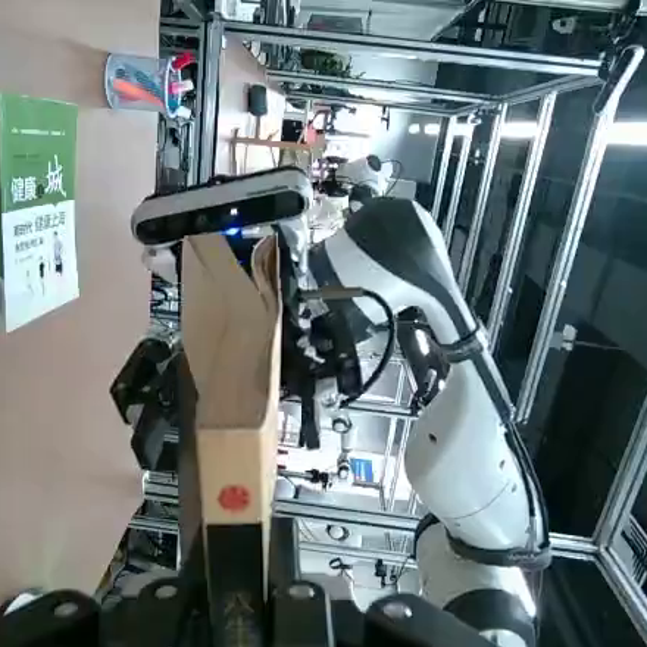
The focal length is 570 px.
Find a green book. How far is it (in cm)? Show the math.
Pixel: (31, 128)
Edge pixels: (32, 98), (34, 318)
Size in pixels = sqrt((34 - 32)^2 + (318 - 98)^2) = 220 px
Physical size ≈ 23.5 cm
Depth = focal length * physical size / size in pixels = 570 * 23.5 / 220 = 60.9 cm
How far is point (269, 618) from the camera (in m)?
0.11
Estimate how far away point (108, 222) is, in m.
0.96
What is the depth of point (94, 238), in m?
0.91
